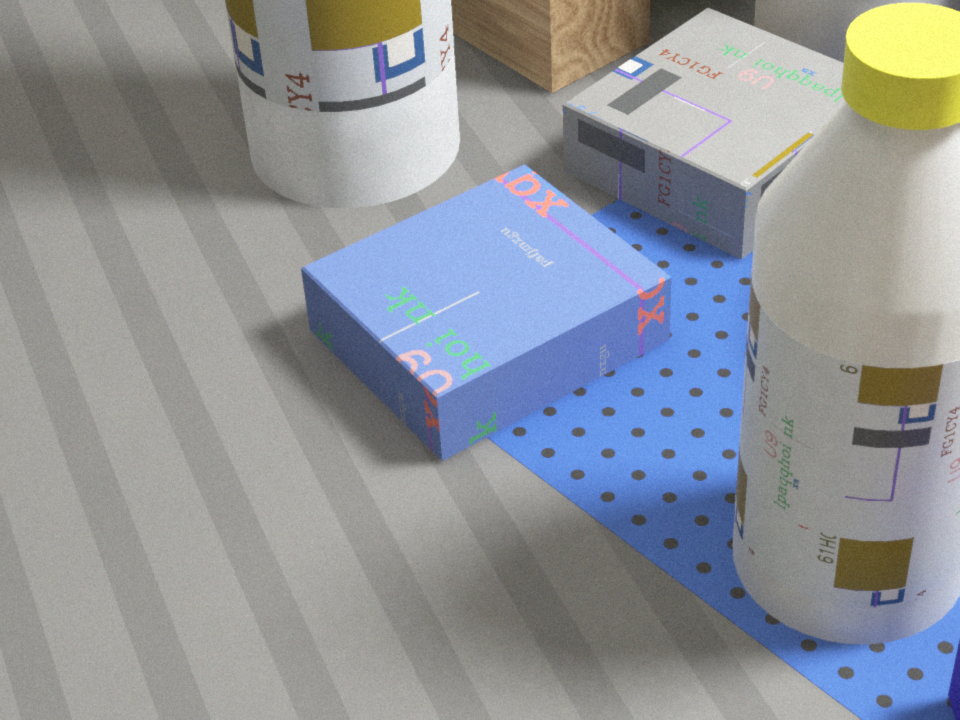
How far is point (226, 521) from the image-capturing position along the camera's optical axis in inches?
20.18

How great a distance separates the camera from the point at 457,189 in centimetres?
62.6

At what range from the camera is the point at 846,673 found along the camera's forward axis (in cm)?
46.2

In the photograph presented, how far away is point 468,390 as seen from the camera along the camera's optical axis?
0.514m

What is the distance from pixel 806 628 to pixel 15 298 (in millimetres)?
284

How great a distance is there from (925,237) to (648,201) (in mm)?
222

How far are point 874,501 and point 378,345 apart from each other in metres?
0.162

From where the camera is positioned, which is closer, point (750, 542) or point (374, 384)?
point (750, 542)

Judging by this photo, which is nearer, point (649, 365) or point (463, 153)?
point (649, 365)

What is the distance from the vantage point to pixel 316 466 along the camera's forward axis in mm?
527

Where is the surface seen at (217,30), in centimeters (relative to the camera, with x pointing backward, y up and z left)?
(-71.2, 13.1, 10.5)

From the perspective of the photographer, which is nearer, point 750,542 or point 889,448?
point 889,448

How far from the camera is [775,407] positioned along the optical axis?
0.431m

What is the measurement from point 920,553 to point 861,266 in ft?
0.301

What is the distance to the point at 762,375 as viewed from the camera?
16.99 inches

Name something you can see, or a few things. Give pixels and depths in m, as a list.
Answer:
- bottle (860,350): 0.402 m

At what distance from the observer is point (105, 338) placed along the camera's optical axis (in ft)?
1.887

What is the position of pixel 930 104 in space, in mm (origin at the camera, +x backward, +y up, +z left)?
(-375, 54, -95)
